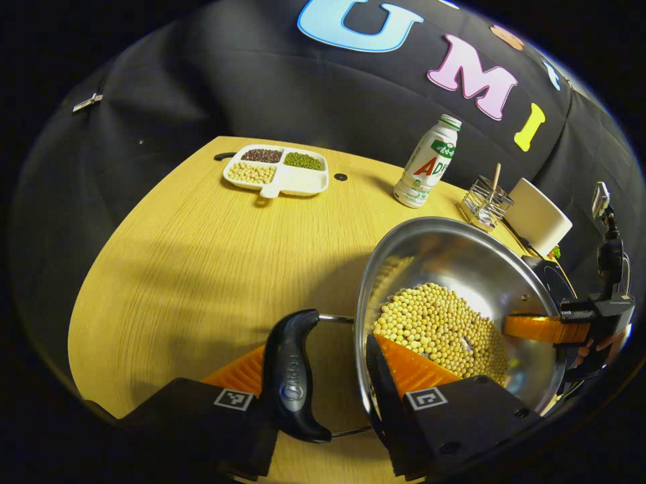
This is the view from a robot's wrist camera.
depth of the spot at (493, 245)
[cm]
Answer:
It's 19.9 cm away.
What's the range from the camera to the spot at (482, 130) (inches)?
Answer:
Its depth is about 19.8 in.
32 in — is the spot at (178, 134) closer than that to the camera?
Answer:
Yes
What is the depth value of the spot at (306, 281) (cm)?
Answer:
The depth is 19.8 cm.
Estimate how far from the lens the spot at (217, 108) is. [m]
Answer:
Maybe 0.368 m.
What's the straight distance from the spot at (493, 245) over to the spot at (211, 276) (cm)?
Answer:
roughly 30.7 cm
